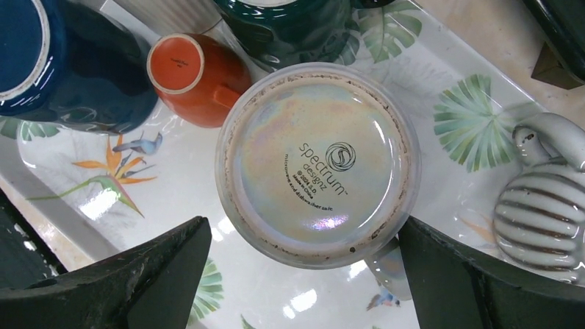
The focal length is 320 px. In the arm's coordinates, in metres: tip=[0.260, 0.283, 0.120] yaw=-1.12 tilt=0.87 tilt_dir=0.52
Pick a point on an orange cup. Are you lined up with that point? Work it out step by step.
Orange cup: at (200, 76)
Spot straight below the gripper: (303, 222)
Offset right in the image ≈ -0.068 m
Offset up in the image ≈ 0.082 m
Image right, in the arm's axes = (cos(yaw), sin(yaw)) = (cos(-1.12), sin(-1.12)) = (0.436, -0.900)
Image up, in the arm's axes = (-sin(yaw), cos(yaw)) = (0.900, 0.436)
Move = offset right × image right + offset up × image up = -0.068 × (0.436, -0.900) + 0.082 × (0.900, 0.436) = (0.044, 0.097) m
Goal = tip + move = (0.260, 0.283) + (0.044, 0.097) = (0.304, 0.380) m
Distance to move = √(0.044² + 0.097²) = 0.107 m
Lined up (within 0.02 m)? 0.107 ≥ 0.02, so no
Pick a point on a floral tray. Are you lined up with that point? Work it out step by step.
Floral tray: at (115, 188)
Spot straight below the gripper: (303, 222)
Offset right in the image ≈ -0.166 m
Offset up in the image ≈ 0.011 m
Image right, in the arm's axes = (cos(yaw), sin(yaw)) = (cos(-1.12), sin(-1.12)) = (0.436, -0.900)
Image up, in the arm's axes = (-sin(yaw), cos(yaw)) = (0.900, 0.436)
Move = offset right × image right + offset up × image up = -0.166 × (0.436, -0.900) + 0.011 × (0.900, 0.436) = (-0.062, 0.154) m
Goal = tip + move = (0.260, 0.283) + (-0.062, 0.154) = (0.198, 0.437) m
Distance to move = √((-0.062)² + 0.154²) = 0.166 m
Lined up (within 0.02 m)? 0.166 ≥ 0.02, so no
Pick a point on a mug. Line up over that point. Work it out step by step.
Mug: at (317, 169)
Spot straight below the gripper: (303, 222)
Offset right in the image ≈ 0.007 m
Offset up in the image ≈ 0.024 m
Image right, in the arm's axes = (cos(yaw), sin(yaw)) = (cos(-1.12), sin(-1.12)) = (0.436, -0.900)
Image up, in the arm's axes = (-sin(yaw), cos(yaw)) = (0.900, 0.436)
Move = offset right × image right + offset up × image up = 0.007 × (0.436, -0.900) + 0.024 × (0.900, 0.436) = (0.025, 0.004) m
Goal = tip + move = (0.260, 0.283) + (0.025, 0.004) = (0.285, 0.287) m
Distance to move = √(0.025² + 0.004²) = 0.025 m
Lined up already (within 0.02 m)? 0.025 ≥ 0.02, so no
